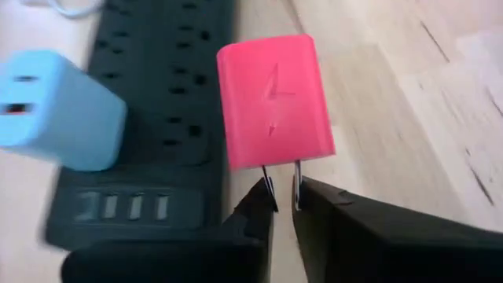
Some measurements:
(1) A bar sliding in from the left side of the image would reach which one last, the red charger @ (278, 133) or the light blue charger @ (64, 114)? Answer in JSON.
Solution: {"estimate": "the red charger"}
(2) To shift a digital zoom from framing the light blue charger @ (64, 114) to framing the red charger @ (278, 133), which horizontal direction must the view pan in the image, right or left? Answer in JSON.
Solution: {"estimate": "right"}
